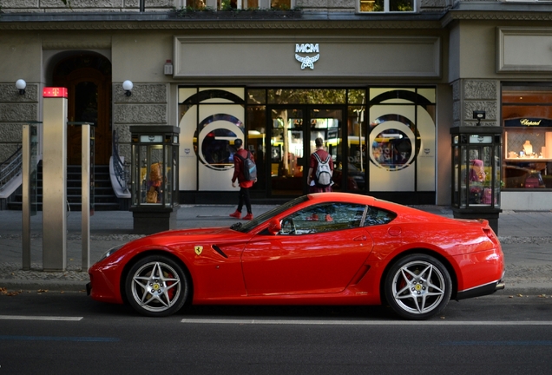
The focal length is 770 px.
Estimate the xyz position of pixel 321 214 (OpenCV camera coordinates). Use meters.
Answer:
(0.46, 0.28, 7.78)

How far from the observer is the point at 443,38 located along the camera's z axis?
64.9ft

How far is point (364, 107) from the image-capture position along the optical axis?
808 inches

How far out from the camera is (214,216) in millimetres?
17531

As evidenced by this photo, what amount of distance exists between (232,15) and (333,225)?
13.1 metres

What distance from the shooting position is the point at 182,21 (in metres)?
19.7

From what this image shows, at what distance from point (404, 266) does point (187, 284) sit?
84.2 inches

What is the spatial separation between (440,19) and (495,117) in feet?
9.40

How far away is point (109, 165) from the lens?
20.0m

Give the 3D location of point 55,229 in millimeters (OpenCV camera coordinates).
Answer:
(-2917, 556, 10109)

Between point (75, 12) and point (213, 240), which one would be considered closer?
point (213, 240)

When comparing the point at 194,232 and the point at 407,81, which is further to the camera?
the point at 407,81

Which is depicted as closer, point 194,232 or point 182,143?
point 194,232

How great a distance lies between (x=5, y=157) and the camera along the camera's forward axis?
20.2 metres

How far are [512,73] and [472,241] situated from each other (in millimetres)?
12279

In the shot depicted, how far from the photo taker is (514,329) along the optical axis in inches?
285

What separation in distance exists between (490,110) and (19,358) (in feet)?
49.9

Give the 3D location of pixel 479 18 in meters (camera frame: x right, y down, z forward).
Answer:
(4.91, -4.07, 18.45)

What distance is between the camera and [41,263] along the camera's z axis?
10.9 meters

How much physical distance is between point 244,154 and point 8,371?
11436mm

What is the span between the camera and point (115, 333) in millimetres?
6969
